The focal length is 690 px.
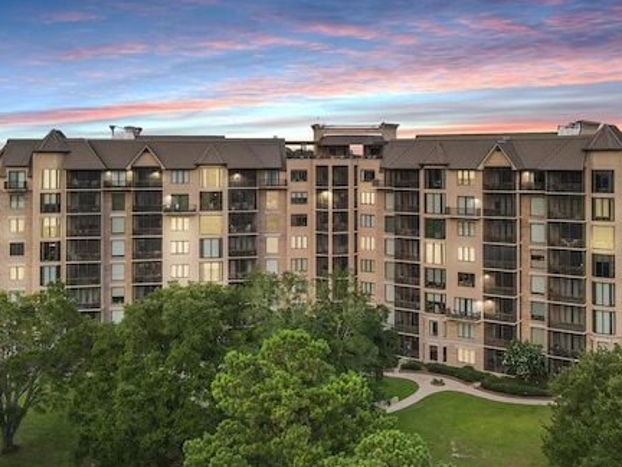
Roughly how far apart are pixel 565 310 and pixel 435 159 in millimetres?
19589

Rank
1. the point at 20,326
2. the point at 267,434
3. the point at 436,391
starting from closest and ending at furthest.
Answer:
the point at 267,434 < the point at 20,326 < the point at 436,391

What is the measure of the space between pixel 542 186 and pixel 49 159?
163 ft

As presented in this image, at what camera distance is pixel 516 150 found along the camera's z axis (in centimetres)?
6636

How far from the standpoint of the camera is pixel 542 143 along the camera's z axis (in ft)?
213

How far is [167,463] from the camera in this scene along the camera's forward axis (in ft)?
163

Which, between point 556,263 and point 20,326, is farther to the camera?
point 556,263

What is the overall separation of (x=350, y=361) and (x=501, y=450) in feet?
43.4

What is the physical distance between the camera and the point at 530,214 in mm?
65655

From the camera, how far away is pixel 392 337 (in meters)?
55.1

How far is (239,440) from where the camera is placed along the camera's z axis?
30.7 meters

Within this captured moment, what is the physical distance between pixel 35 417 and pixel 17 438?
472 centimetres

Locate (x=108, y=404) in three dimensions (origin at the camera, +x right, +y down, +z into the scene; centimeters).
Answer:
(-1310, 1109, 4551)

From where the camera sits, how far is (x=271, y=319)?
4890 cm

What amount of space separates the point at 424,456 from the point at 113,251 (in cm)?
5677

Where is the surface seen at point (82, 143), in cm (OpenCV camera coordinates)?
(-2404, -951, 7417)

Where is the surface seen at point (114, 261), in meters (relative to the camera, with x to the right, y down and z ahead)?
(-20.97, 3.01, 74.91)

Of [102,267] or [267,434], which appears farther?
[102,267]

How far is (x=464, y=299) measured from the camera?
69026 mm

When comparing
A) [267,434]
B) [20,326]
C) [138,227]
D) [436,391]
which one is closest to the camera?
[267,434]

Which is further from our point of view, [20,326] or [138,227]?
[138,227]

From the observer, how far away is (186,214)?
74.7 m

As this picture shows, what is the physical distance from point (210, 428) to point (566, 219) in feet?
124
